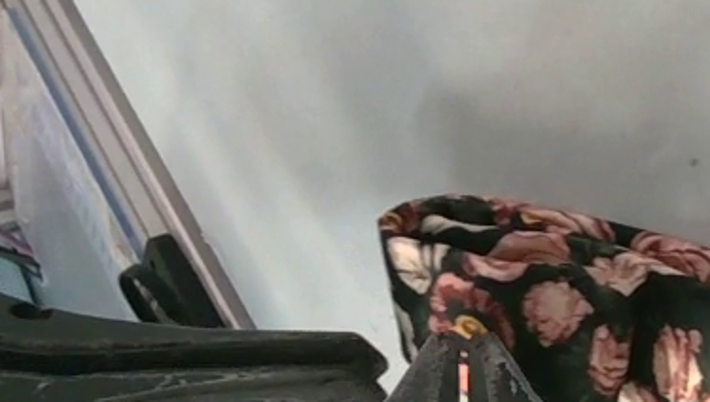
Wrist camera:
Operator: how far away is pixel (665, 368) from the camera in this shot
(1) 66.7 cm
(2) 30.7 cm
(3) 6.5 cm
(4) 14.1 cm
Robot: 4
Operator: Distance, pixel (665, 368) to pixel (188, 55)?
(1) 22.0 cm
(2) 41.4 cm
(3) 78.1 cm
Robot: 1
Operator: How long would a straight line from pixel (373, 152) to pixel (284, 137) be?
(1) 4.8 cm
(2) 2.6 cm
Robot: 1
